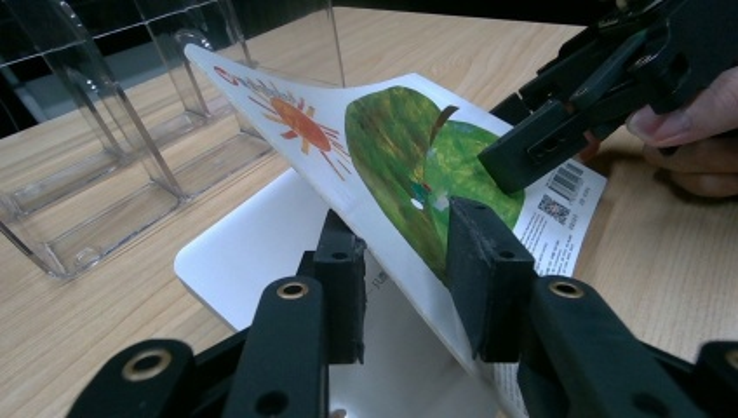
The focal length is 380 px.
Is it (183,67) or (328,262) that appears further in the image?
(183,67)

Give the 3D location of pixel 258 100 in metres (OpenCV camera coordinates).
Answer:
(-0.031, -0.030, 0.105)

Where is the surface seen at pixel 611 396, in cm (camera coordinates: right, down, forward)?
(3.0, 2.3, 4.7)

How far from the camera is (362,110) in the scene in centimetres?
17.2

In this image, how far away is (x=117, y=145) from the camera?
301 mm

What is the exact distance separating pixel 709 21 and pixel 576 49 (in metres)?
0.074

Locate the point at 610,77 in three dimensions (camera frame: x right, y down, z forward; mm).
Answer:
(98, -53, 152)

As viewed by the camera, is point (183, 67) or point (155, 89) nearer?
point (183, 67)

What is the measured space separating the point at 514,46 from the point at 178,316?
1.328 ft

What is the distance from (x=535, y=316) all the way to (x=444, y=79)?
12.98 inches

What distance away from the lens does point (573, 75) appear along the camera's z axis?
8.12 inches

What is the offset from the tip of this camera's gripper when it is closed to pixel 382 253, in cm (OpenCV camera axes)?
(-0.6, 0.3, -2.0)

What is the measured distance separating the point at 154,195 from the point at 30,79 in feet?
5.339

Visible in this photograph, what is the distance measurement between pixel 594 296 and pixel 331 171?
72 mm

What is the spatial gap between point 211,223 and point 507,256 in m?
0.207

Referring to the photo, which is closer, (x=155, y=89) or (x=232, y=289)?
(x=232, y=289)

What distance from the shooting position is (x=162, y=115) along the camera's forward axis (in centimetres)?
38.1

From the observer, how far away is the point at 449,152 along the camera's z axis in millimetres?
183

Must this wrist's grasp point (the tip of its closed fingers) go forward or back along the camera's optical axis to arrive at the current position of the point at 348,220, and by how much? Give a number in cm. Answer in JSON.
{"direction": "back", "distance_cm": 2.1}

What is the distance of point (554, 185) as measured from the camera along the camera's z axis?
0.653 feet

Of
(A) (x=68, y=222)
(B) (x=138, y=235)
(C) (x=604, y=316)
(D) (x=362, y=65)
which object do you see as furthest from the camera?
(D) (x=362, y=65)

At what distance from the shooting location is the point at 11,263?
9.18 inches

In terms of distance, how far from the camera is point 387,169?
0.488ft

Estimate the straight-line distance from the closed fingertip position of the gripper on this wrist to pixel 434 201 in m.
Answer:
0.043

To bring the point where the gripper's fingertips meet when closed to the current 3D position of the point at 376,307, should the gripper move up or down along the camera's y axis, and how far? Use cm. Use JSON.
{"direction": "down", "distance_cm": 3.0}

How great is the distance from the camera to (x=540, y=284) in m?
0.072

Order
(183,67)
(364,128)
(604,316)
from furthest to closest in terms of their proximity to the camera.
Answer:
1. (183,67)
2. (364,128)
3. (604,316)
